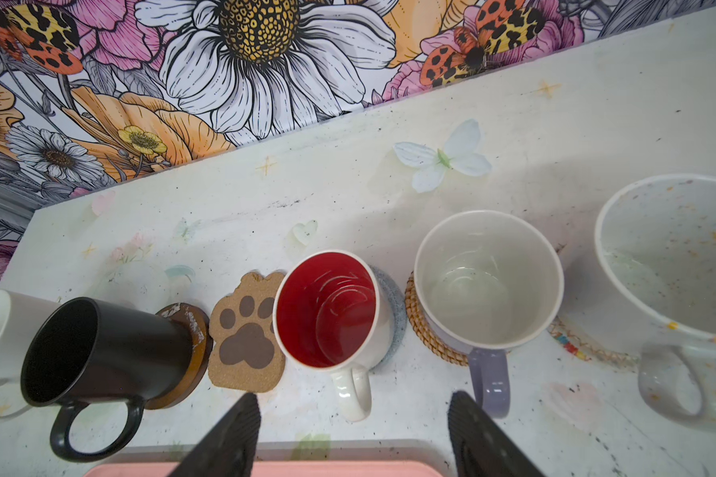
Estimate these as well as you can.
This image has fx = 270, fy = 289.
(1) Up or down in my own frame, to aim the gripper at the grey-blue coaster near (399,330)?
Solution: Down.
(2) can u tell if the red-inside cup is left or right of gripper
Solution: Left.
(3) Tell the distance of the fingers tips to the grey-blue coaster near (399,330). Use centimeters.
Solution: 16.6 cm.
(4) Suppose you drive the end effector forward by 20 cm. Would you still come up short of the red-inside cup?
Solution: No.
